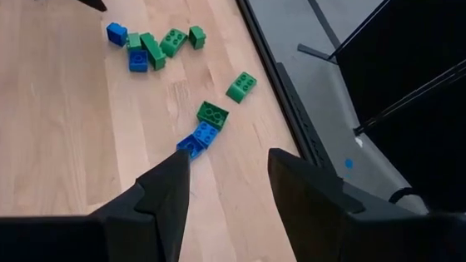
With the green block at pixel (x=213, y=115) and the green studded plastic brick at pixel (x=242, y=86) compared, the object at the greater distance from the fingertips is the green studded plastic brick.
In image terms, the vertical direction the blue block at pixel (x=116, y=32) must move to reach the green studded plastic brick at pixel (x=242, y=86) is down.
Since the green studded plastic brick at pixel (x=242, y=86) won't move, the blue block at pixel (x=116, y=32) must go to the right in the image to meet it.
